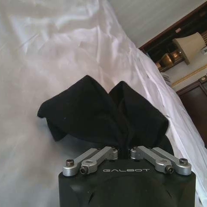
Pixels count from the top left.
> Is the spot at <102, 67> nearer to the camera than the spot at <100, 24>, or the other way round?
The spot at <102, 67>
> Could you estimate how far the spot at <204, 169> is from the camera in centimeters?
77.0 centimetres
> Which has more distance from the camera: the spot at <59, 57> or the spot at <191, 20>?
The spot at <191, 20>
> is the spot at <70, 30> closer than 62 centimetres to the camera
Write 1 for yes and 0 for no.
1
> what is distance of the spot at <56, 147> to the camera
(in centimeters)
18.5 centimetres
